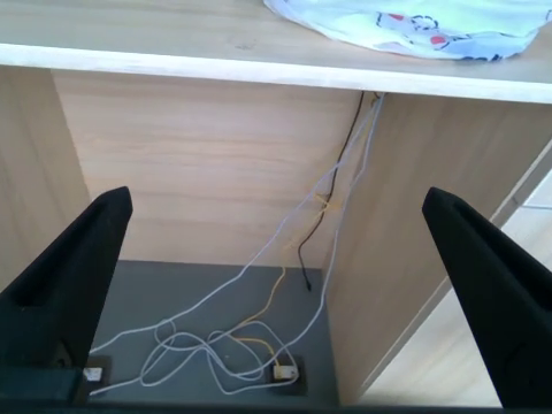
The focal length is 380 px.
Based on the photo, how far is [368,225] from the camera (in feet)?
3.10

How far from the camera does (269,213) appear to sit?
116.8 centimetres

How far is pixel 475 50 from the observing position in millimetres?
390

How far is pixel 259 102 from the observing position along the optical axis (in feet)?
3.00

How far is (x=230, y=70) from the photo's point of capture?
334 mm

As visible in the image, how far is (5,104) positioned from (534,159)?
33.16 inches

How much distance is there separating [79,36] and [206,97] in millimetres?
591

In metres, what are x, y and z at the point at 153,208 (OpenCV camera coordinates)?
(-0.370, 0.007, 1.145)

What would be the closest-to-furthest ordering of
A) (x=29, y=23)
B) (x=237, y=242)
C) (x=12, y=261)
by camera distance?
1. (x=29, y=23)
2. (x=12, y=261)
3. (x=237, y=242)

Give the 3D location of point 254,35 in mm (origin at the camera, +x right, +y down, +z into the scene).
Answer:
(-21, -169, 382)

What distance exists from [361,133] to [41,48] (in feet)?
2.53

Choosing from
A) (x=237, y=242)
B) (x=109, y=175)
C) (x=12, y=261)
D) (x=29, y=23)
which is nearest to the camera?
(x=29, y=23)

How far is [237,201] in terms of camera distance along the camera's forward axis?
1.13 m

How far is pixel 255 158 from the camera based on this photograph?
3.367ft

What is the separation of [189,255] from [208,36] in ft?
3.36

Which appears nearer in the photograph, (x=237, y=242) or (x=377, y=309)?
(x=377, y=309)

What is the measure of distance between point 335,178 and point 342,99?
233 millimetres

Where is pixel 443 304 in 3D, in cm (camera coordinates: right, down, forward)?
(27.1, 15.8, 63.8)

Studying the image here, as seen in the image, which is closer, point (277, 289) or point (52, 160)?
point (52, 160)

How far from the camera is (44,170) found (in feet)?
2.74

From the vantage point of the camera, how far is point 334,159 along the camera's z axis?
1036mm

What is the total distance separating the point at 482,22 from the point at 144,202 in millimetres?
966

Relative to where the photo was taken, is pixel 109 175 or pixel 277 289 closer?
pixel 109 175
